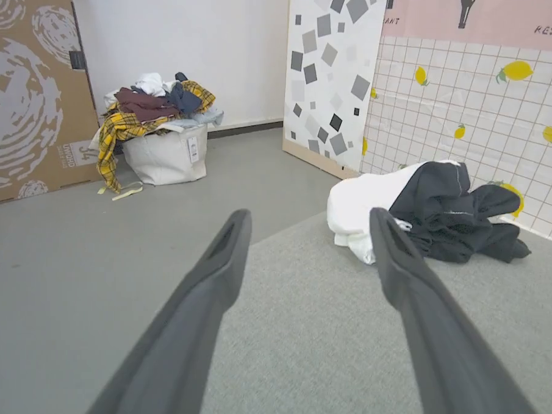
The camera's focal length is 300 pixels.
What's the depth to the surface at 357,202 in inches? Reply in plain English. About 13.9 inches from the camera.
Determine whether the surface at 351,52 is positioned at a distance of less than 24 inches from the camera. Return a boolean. false
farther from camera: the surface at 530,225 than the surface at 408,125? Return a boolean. false
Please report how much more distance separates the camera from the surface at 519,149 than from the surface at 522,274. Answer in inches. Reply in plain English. 17.4 inches, approximately.
